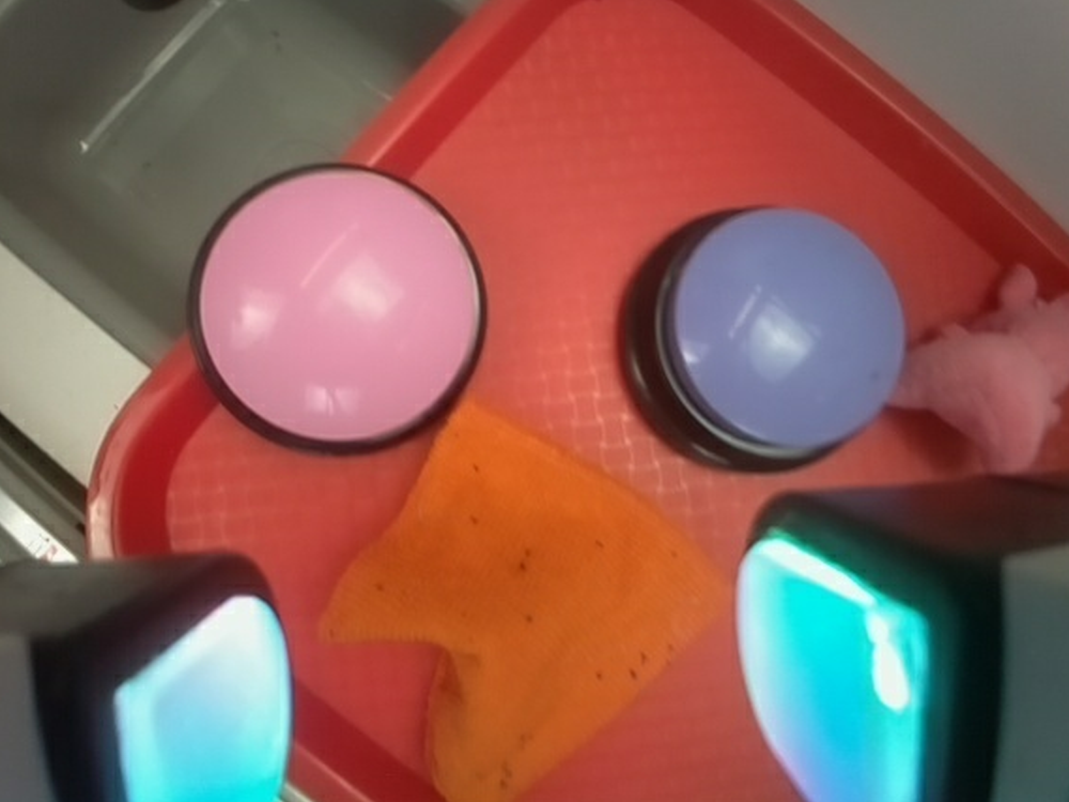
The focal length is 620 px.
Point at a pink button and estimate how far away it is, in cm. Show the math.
Pixel: (335, 307)
Endpoints: (210, 382), (463, 233)
Size in the image = sqrt((463 - 210)**2 + (382 - 233)**2) = 294 px
Physical size ~ 7.8 cm
Depth = focal length * physical size / size in the image = 620 * 7.8 / 294 = 16.4 cm
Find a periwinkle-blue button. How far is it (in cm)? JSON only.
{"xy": [786, 327], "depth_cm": 17.5}
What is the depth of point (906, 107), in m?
0.214
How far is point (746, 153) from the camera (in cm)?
21.9
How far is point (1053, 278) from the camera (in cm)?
21.6
